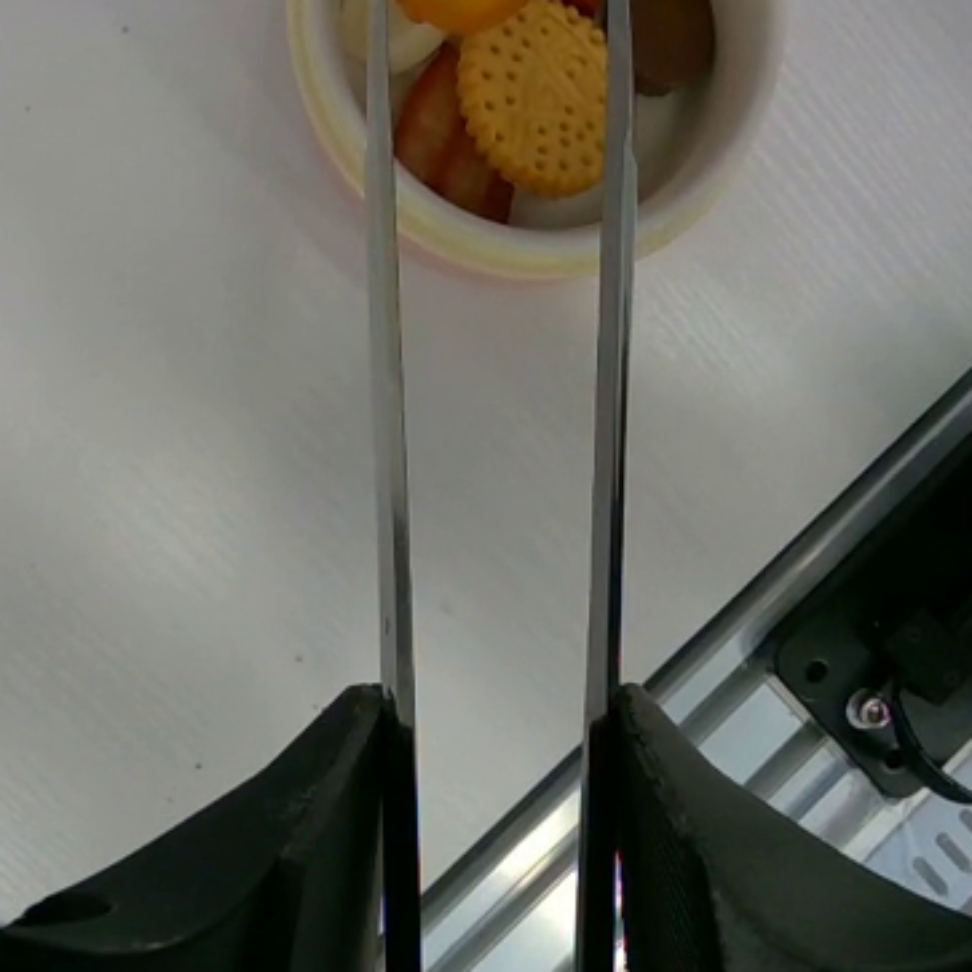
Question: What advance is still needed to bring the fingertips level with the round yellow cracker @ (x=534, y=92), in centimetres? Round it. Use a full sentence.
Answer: The approach depth from the fingertips to the round yellow cracker @ (x=534, y=92) is about 17 centimetres.

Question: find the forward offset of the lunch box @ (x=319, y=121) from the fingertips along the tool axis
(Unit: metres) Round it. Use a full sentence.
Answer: The forward distance from the fingertips along the gripper's pointing direction to the lunch box @ (x=319, y=121) is 0.15 metres.

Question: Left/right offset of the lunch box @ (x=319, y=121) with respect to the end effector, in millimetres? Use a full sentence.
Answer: The side offset from the fingertips to the lunch box @ (x=319, y=121) works out to 41 millimetres to the left.

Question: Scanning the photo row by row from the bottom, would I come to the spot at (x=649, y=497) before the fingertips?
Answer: No.

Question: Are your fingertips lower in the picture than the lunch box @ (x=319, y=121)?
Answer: Yes.

